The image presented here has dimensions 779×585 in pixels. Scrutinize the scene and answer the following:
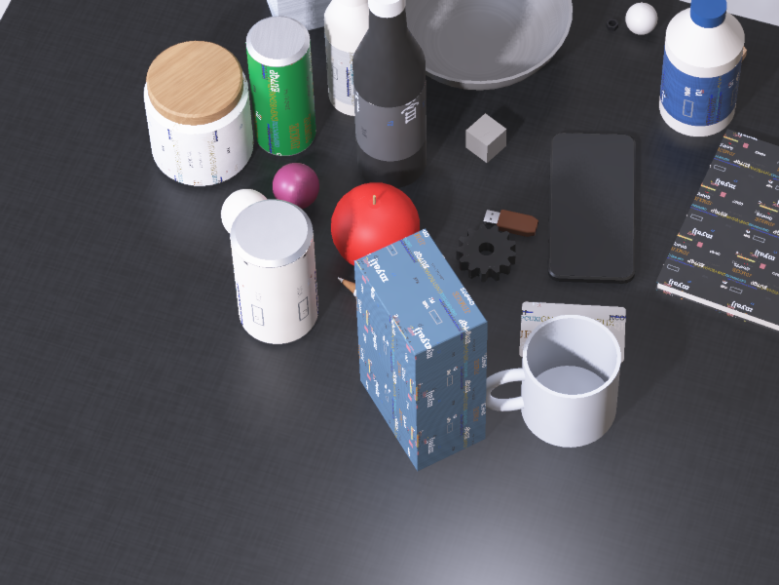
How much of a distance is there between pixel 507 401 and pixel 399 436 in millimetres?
91

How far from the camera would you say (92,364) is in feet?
7.814

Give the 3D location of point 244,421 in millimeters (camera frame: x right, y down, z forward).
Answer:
(-117, 105, 2349)

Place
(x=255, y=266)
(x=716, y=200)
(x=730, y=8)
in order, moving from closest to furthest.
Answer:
(x=255, y=266)
(x=716, y=200)
(x=730, y=8)

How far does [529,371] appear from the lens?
2.280 meters

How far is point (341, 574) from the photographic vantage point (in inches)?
89.40

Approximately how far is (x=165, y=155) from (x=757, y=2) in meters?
1.260

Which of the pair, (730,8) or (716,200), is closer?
(716,200)

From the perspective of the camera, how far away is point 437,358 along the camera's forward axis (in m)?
2.193

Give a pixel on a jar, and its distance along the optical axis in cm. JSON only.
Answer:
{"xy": [199, 113], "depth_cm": 239.5}

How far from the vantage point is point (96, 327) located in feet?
7.879

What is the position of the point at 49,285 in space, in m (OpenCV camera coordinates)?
(-0.286, -0.006, 2.425)

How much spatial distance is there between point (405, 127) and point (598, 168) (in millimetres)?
181

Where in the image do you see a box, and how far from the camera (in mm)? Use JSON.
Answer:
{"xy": [422, 348], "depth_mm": 2175}

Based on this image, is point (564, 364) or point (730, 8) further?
point (730, 8)

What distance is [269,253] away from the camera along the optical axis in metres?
2.292

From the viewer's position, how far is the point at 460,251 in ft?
7.943

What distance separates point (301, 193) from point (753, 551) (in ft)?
1.598

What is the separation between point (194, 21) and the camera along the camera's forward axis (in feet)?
8.453
